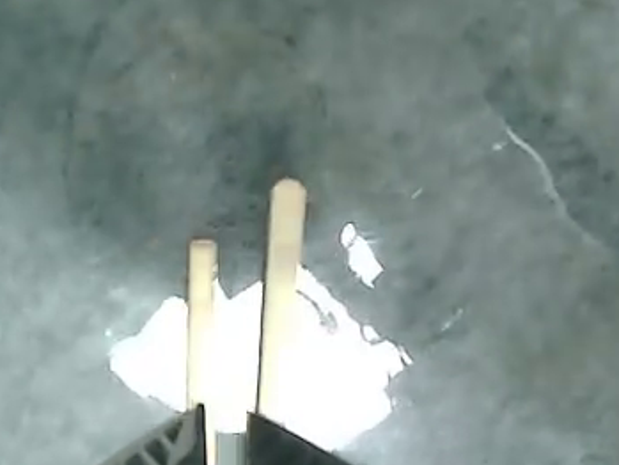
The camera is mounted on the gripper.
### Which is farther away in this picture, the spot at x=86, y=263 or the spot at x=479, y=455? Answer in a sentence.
Of the spot at x=86, y=263 and the spot at x=479, y=455, the one farther from the camera is the spot at x=479, y=455.

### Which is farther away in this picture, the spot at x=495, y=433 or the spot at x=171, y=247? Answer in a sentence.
Of the spot at x=495, y=433 and the spot at x=171, y=247, the one farther from the camera is the spot at x=495, y=433.

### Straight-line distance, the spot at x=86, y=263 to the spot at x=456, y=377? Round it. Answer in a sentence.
The Euclidean distance from the spot at x=86, y=263 to the spot at x=456, y=377 measures 7 centimeters.

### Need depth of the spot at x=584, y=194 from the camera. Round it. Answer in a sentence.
The range from the camera to the spot at x=584, y=194 is 14 centimeters.

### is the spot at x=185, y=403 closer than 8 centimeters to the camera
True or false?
false

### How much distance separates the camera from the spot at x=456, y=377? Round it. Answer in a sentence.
The spot at x=456, y=377 is at a depth of 15 centimeters.

